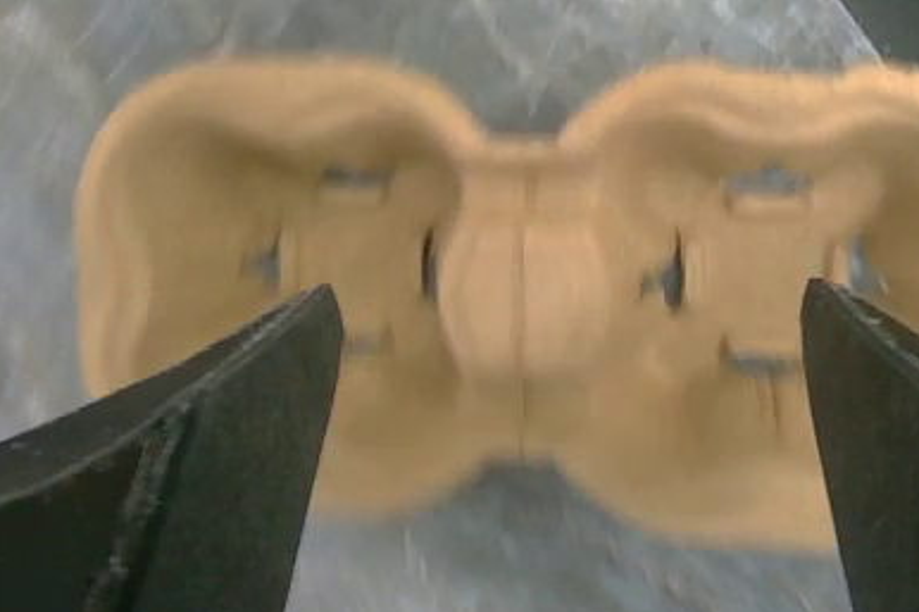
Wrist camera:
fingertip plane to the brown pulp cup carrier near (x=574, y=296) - 1.2in.
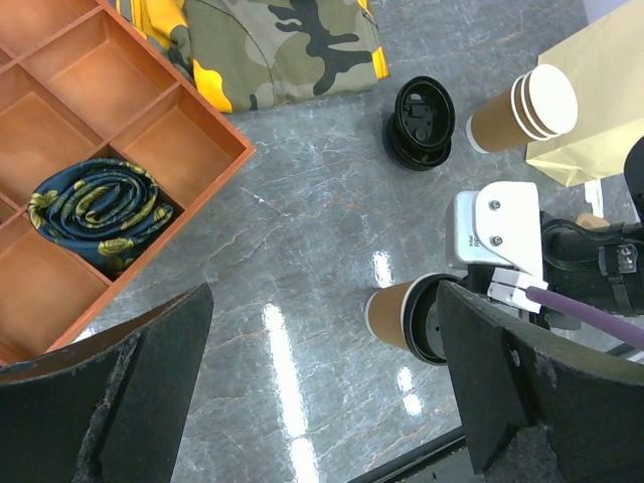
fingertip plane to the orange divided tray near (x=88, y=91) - 10.1in.
